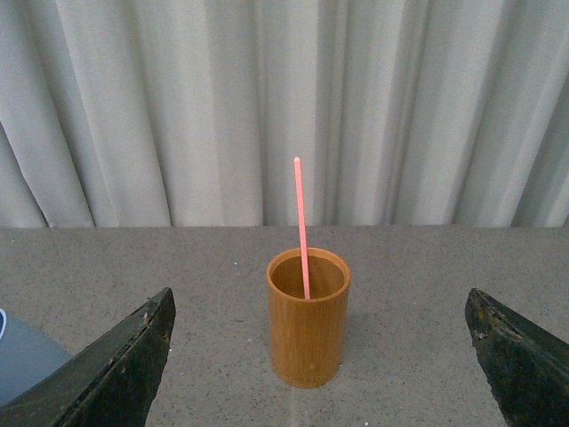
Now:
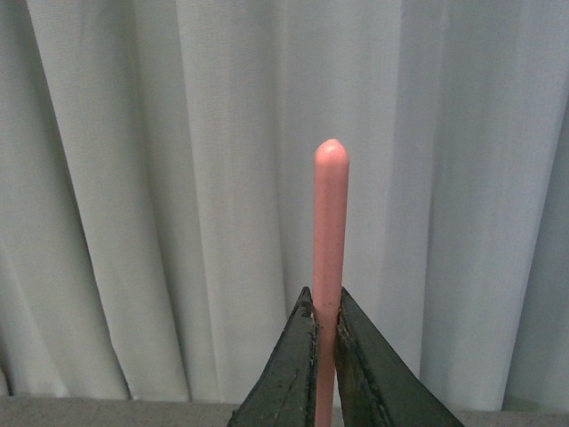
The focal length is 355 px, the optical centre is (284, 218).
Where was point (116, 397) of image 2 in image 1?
[36, 225]
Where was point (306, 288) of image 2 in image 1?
on the gripper
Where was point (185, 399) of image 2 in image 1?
[90, 225]
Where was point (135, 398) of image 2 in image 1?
[51, 225]
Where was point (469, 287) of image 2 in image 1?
[287, 132]
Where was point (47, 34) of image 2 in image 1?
out of view
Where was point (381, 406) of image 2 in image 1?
on the gripper
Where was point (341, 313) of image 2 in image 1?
on the gripper
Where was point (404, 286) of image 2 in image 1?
[235, 126]
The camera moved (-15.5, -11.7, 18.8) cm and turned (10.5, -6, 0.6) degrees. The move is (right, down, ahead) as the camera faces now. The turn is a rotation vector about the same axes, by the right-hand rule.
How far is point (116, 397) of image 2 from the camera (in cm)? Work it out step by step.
In image 1: (36, 225)
Lens distortion: small
Without the rotation = (36, 225) rotated by (-10.5, 6, -0.6) degrees = (84, 291)
Shift in y = 291 - 397 = -106 px
Pixels from centre = 291 - 218 = 73 px
Depth = (focal length * move down - pixels from centre * move ahead) / shift = (355 * (-11.7) - 73 * 18.8) / (-106) = (-4153.5 - 1372.4) / (-106) = -5525.9 / (-106) = 52.1 cm
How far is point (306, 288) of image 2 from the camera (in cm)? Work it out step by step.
In image 1: it moves with the camera, so can't triangulate
Depth by eye: about 9.9 cm
